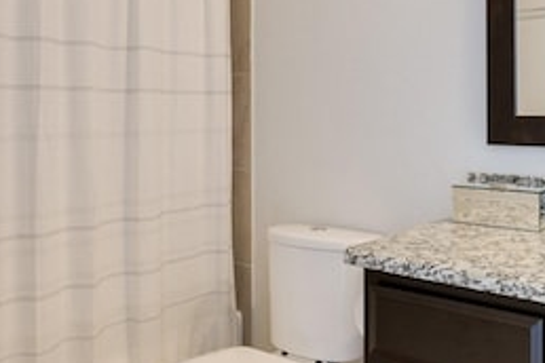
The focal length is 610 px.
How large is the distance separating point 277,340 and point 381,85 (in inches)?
31.4

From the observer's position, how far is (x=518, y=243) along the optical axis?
118 cm

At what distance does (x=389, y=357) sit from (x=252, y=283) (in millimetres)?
1061

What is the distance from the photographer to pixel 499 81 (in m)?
1.41

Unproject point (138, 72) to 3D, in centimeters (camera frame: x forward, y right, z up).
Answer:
(181, -38, 32)

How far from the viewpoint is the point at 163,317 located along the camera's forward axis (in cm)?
196

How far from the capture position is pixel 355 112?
1756 mm

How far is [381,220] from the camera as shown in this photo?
1.74 m

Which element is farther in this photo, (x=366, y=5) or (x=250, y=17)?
(x=250, y=17)

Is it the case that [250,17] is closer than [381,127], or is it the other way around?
[381,127]

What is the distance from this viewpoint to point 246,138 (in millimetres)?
2081

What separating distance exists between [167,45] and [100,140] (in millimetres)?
357

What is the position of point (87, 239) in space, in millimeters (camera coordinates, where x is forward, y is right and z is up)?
(1752, -489, -150)

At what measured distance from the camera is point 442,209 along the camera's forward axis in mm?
1599

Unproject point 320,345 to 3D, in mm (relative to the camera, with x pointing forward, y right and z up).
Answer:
(1733, 143, -450)

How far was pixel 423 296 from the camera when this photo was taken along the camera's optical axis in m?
1.08

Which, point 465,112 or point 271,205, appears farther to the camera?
point 271,205

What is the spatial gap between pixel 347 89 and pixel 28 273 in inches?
38.7

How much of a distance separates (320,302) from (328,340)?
107 mm

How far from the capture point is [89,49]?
5.59 ft

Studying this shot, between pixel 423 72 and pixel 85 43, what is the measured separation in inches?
36.1
